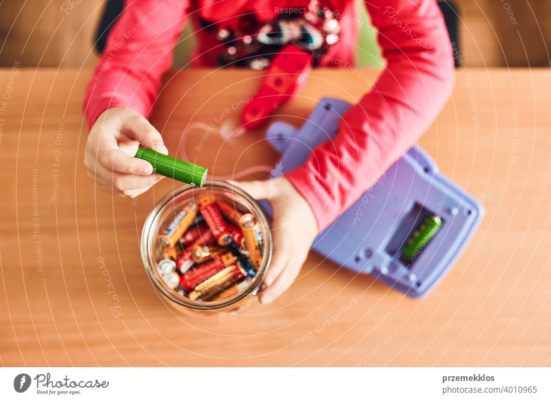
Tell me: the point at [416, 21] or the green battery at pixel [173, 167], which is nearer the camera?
green battery at pixel [173, 167]

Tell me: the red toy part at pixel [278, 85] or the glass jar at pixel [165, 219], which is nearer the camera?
glass jar

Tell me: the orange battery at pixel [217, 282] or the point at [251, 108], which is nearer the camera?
orange battery at pixel [217, 282]

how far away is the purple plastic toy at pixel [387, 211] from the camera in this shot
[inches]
17.3

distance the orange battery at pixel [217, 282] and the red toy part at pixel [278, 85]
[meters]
0.175

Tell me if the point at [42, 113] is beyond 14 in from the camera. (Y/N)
Y

